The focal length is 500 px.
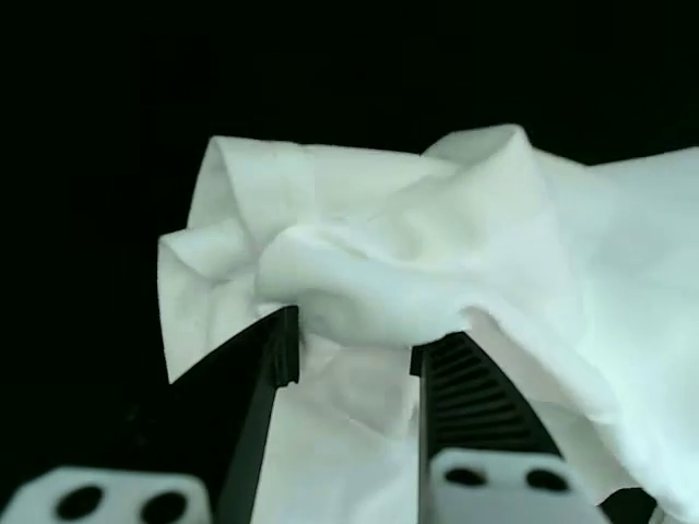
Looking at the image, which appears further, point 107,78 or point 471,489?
point 107,78

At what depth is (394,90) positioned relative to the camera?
0.139 m

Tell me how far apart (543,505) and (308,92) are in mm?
111

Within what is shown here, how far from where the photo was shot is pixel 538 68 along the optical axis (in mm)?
138

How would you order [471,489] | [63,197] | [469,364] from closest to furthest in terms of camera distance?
[471,489] → [469,364] → [63,197]

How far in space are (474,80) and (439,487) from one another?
0.107 meters

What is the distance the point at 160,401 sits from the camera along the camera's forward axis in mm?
95

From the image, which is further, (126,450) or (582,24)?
(582,24)

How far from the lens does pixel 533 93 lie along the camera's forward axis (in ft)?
0.458

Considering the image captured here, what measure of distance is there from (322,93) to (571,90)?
0.228 ft

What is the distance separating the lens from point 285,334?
0.412 ft

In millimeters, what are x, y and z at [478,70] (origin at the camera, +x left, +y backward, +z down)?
(-39, -138, -51)

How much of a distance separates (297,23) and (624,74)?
0.091 meters

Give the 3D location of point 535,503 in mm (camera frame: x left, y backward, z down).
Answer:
(-29, -74, 37)

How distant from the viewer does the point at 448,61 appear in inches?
5.39

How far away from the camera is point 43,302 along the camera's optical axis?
0.160 metres

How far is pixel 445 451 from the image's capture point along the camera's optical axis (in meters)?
0.084
